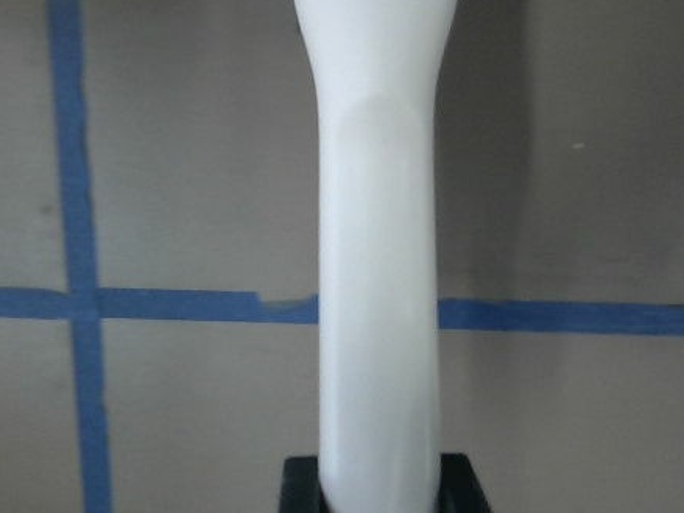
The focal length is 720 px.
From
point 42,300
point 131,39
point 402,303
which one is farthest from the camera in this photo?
point 42,300

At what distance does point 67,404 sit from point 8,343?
27mm

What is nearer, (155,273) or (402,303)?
(402,303)

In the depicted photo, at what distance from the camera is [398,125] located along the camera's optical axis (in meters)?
0.14

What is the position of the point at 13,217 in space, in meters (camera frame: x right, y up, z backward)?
(-0.100, 0.012, -0.218)

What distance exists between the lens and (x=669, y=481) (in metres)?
0.23

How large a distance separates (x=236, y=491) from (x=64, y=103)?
0.14 metres

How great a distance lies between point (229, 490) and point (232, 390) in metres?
0.04

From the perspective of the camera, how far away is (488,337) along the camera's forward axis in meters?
0.22

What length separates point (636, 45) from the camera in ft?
0.66

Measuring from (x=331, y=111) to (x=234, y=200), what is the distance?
74 millimetres

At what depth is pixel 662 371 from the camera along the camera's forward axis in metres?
0.22

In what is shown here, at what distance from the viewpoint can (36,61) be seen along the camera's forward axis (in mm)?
206

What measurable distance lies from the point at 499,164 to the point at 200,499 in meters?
0.14

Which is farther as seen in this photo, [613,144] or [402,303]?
[613,144]

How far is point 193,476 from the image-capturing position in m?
0.24

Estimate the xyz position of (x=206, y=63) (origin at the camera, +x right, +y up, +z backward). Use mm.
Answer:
(-39, 56, -205)

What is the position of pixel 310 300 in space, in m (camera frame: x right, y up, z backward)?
(-0.010, -0.013, -0.222)

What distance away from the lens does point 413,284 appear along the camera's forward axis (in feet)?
0.47

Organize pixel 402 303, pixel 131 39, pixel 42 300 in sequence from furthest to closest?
pixel 42 300 → pixel 131 39 → pixel 402 303

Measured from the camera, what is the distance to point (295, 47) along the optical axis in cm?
20.3

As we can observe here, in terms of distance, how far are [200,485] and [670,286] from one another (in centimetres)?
16.1
